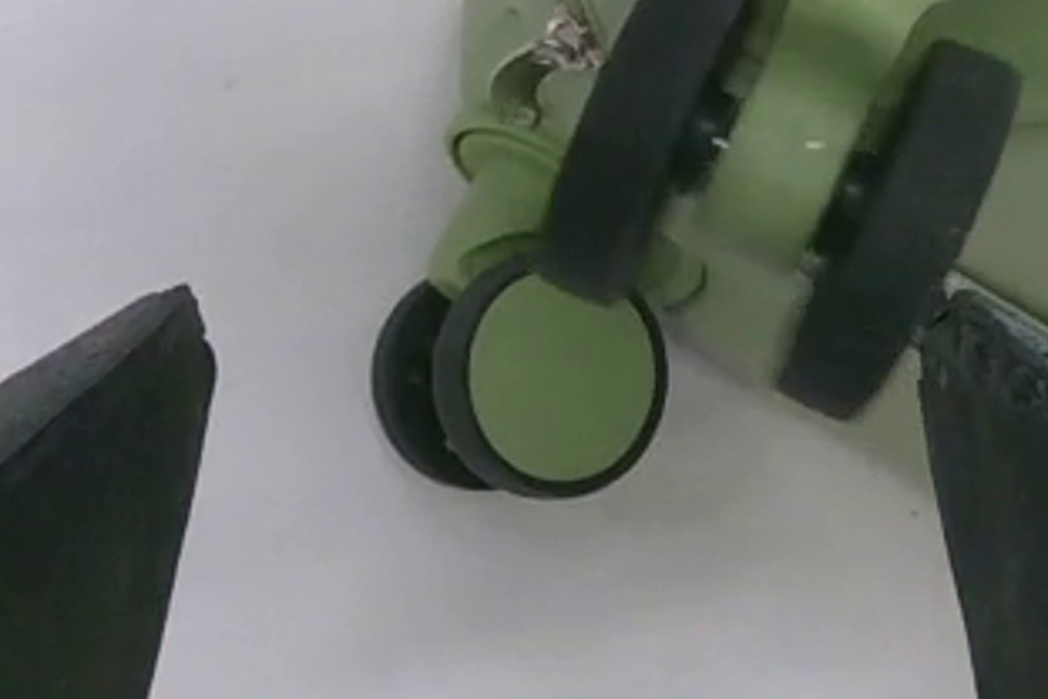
Length of the caster wheel at (891, 236) in cm? Round it. Write numbers in words.

Five centimetres.

check: width of the caster wheel at (891, 236) < 4 centimetres? Return a boolean.

True

